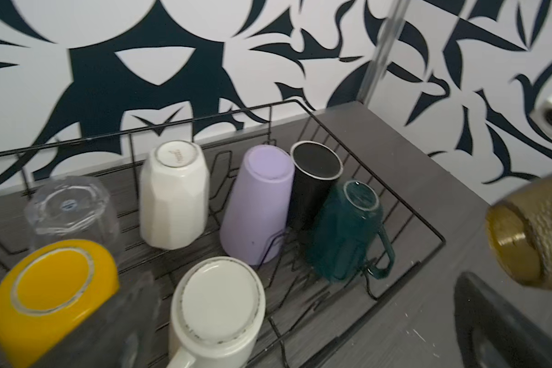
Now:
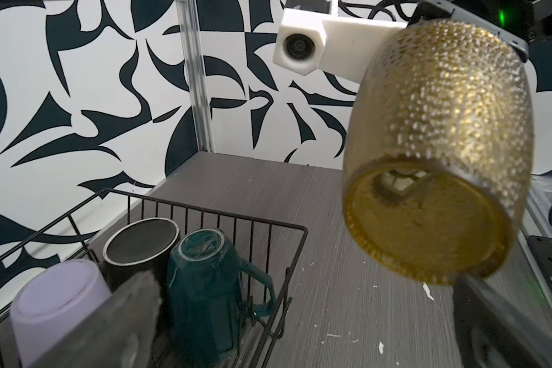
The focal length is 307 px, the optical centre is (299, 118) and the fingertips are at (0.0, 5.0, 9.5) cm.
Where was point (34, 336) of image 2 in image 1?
[249, 185]
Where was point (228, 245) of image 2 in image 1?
[379, 211]
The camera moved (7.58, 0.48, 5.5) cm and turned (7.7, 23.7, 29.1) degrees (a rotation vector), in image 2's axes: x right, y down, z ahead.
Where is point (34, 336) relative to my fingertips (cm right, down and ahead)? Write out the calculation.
Same point in image 1: (249, 185)
Lens distortion: small
With the camera's turn undone = (249, 185) rotated by (-7.7, -23.7, -29.1) degrees = (163, 297)
Disparity in x = 163 - 34 = 129 px
Pixels from centre = 163 - 299 = -136 px
Depth = (focal length * move right - pixels from centre * move ahead) / disparity = (307 * 7.58 - (-136) * 5.5) / 129 = (2327.06 - (-748)) / 129 = 3075.06 / 129 = 23.8 cm
Right of the camera ~ -20.6 cm
Down from the camera ~ 15.8 cm
Offset = (right, down, depth) - fingertips = (-20.6, 15.8, 23.8) - (0.0, 5.0, 9.5) = (-20.6, 10.8, 14.3) cm
Is that point where the fingertips would close? no
